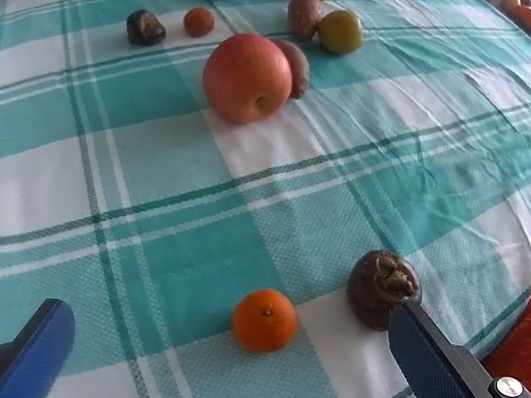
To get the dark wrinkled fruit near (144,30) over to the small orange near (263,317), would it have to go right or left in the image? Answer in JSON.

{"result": "right"}

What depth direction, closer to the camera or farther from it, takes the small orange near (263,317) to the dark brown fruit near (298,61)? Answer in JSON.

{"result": "farther"}

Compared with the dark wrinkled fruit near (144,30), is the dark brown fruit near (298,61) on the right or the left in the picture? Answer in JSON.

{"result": "right"}

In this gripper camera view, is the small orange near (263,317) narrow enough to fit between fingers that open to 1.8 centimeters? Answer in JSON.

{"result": false}

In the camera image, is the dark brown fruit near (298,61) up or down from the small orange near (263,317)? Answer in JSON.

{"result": "up"}

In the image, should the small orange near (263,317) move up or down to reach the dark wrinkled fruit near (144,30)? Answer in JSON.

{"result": "up"}

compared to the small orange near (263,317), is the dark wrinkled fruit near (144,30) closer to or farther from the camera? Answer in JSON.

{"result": "farther"}

